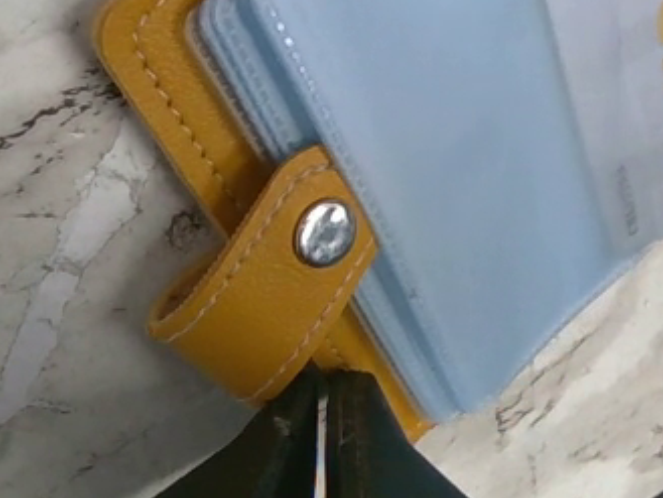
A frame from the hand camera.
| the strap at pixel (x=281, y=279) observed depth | 11.7cm |
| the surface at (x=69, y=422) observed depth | 12.9cm |
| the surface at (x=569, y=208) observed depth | 14.5cm |
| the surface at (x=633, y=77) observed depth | 13.9cm |
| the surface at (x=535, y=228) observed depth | 14.2cm |
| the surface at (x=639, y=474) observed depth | 23.2cm |
